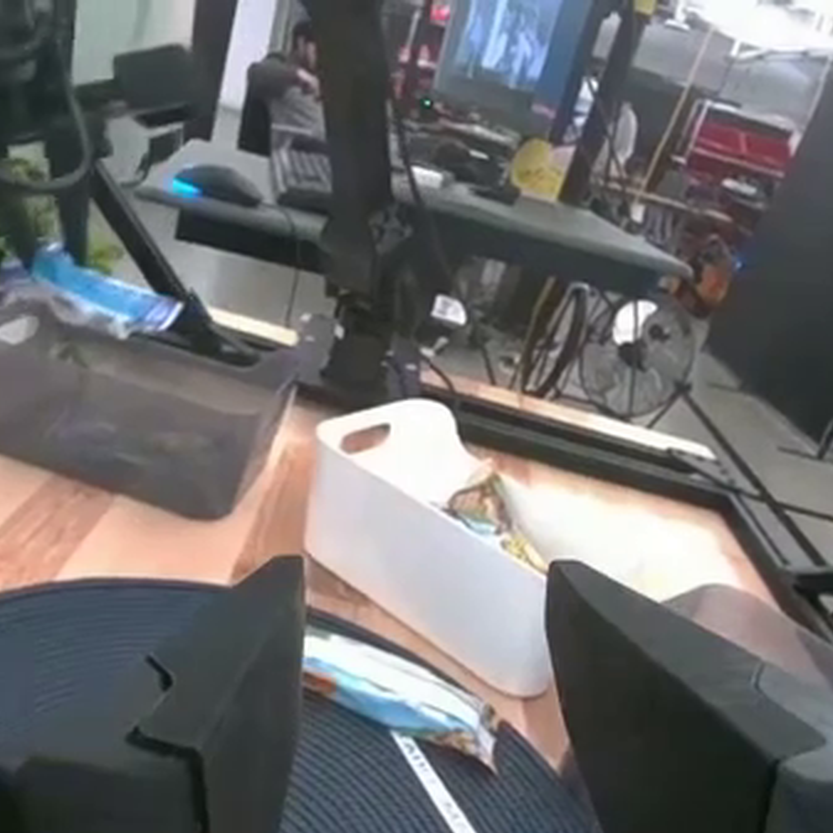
Please find the distance between the bar at (95, 292) and the gripper's fingertips. Answer in centimetres. Digits only.
37.1
